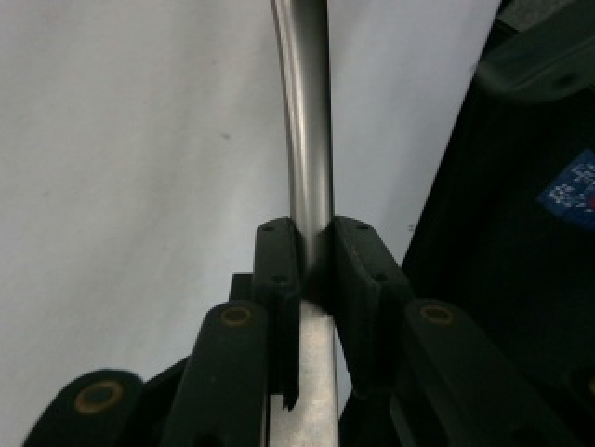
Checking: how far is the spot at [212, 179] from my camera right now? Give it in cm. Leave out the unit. 16.1
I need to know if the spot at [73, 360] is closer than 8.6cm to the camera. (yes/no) no
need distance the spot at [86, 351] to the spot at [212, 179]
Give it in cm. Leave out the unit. 8.0
